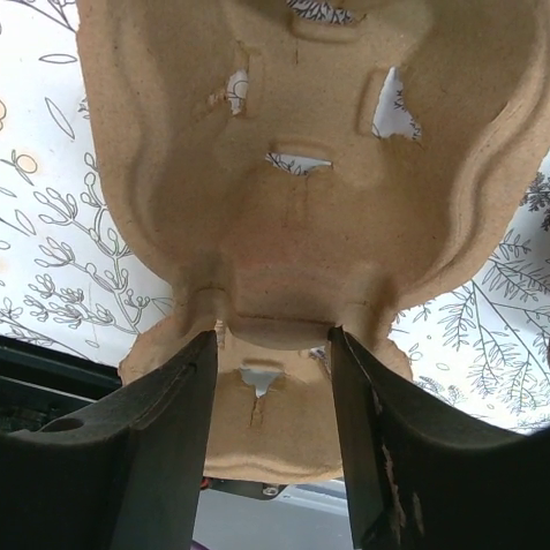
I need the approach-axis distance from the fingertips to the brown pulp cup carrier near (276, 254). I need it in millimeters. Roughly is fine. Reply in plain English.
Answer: 12 mm along the approach axis.
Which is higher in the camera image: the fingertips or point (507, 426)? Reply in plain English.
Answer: The fingertips are higher in the camera image.
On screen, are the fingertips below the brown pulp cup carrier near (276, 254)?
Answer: Yes.
